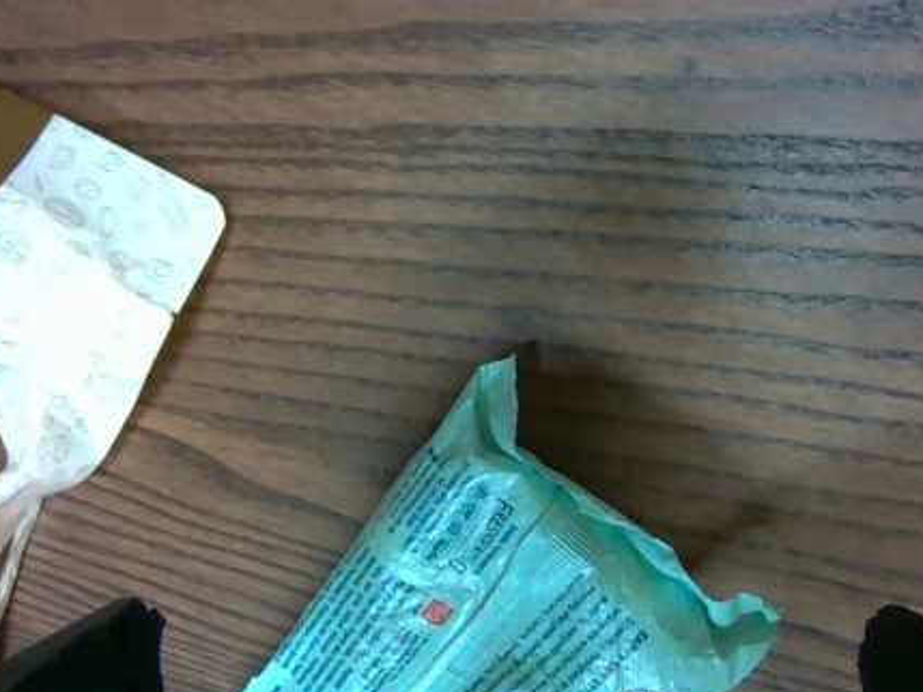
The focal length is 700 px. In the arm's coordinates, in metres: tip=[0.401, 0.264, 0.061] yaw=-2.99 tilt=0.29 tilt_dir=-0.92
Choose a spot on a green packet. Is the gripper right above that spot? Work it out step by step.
Green packet: pixel (508, 641)
Spot straight below the gripper: (557, 539)
Error right in the picture ≈ -0.009 m
Error up in the picture ≈ -0.021 m
Picture right, in the arm's axes = (cos(yaw), sin(yaw)) = (cos(-2.99), sin(-2.99)) = (-0.989, -0.151)
Picture up, in the arm's axes = (-sin(yaw), cos(yaw)) = (0.151, -0.989)
Move = error right · picture right + error up · picture up = -0.009 · (-0.989, -0.151) + (-0.021) · (0.151, -0.989) = (0.006, 0.022) m
New position = tip + move = (0.401, 0.264) + (0.006, 0.022) = (0.407, 0.286) m
Distance to move = √(0.006² + 0.022²) = 0.023 m
Lined up (within 0.02 m)? 0.023 ≥ 0.02, so no
